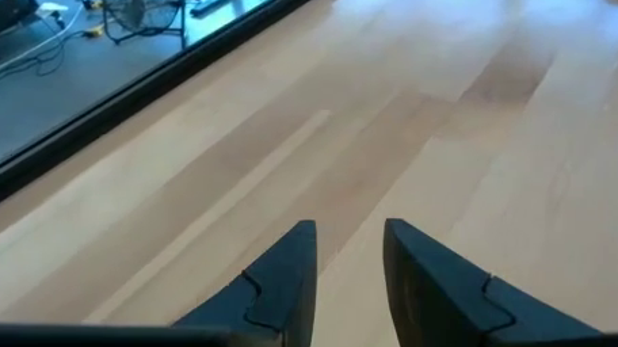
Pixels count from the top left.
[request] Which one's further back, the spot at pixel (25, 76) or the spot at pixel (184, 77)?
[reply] the spot at pixel (25, 76)
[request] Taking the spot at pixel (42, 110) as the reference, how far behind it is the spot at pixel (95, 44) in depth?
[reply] about 55.5 cm
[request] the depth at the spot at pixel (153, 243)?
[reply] about 28.0 cm
